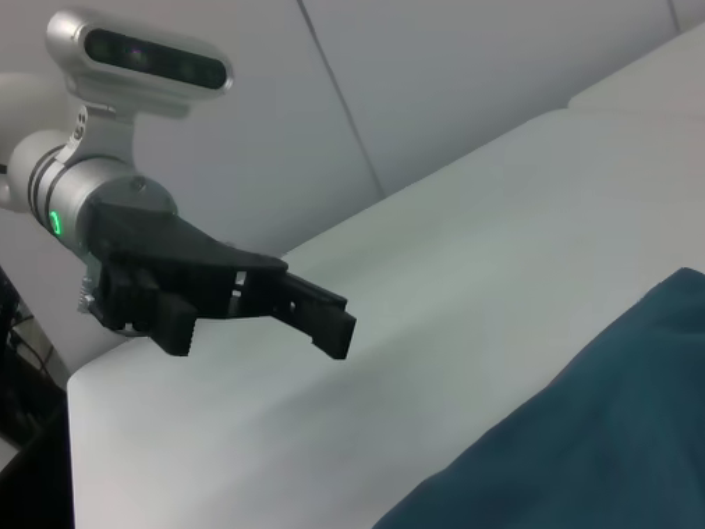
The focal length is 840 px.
* **farthest of the spot at pixel <463, 217> and the spot at pixel <307, 390>:** spot at pixel <463, 217>
* **distance from camera to the spot at pixel <421, 42> (m):** 0.942
* **distance from camera to the spot at pixel <252, 396> (m):** 0.639
* **the spot at pixel <534, 258> camera depth (m):** 0.638
* **larger camera distance the spot at pixel <656, 517> or the spot at pixel <701, 338>:** spot at pixel <701, 338>
* **line length the spot at pixel <421, 42> to the spot at pixel <463, 217> (m):** 0.265
* **spatial distance the spot at pixel <307, 390> to the spot at pixel <252, 396> (m):** 0.054
* **the spot at pixel <701, 338> to the spot at pixel <534, 258> dist (m):** 0.190
